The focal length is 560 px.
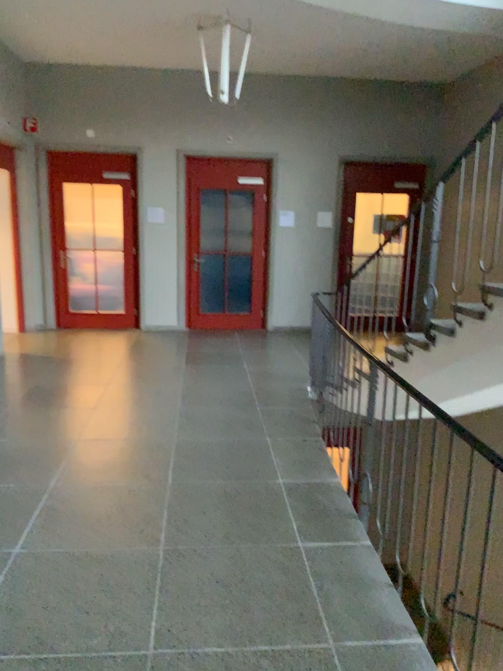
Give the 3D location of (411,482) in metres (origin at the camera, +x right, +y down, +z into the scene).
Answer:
(0.67, 0.64, 2.31)

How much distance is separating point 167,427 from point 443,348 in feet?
6.67

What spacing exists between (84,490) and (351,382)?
1.66m

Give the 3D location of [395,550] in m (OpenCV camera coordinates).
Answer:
(0.62, 0.95, 2.38)

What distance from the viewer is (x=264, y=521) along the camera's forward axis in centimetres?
294

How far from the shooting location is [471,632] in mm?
1793

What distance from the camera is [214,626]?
85.9 inches

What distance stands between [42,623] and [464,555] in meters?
1.60

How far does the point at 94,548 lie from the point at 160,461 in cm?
97

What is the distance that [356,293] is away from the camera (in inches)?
186

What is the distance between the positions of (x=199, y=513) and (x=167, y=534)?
25 centimetres

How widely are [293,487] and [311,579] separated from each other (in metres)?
0.85

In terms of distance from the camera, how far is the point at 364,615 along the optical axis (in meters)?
2.27

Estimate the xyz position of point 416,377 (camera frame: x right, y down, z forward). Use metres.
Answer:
(1.17, 0.35, 3.93)

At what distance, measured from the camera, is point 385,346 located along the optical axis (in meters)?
4.02

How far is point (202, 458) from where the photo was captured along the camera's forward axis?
3.65 metres

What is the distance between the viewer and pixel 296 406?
467cm

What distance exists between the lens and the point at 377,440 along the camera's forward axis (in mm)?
2746
